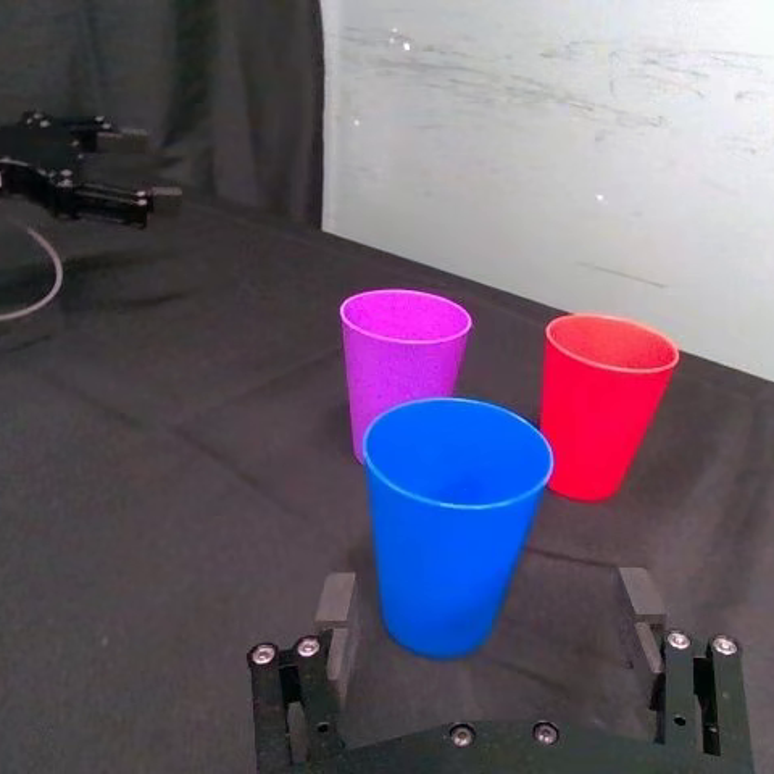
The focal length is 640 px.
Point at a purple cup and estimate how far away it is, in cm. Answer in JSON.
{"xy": [384, 363], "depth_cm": 28.9}
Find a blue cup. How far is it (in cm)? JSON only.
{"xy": [457, 468], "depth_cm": 25.3}
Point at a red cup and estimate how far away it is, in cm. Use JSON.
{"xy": [599, 370], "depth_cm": 28.1}
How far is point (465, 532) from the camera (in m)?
0.191
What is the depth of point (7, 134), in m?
0.391
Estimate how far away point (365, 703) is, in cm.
21.6
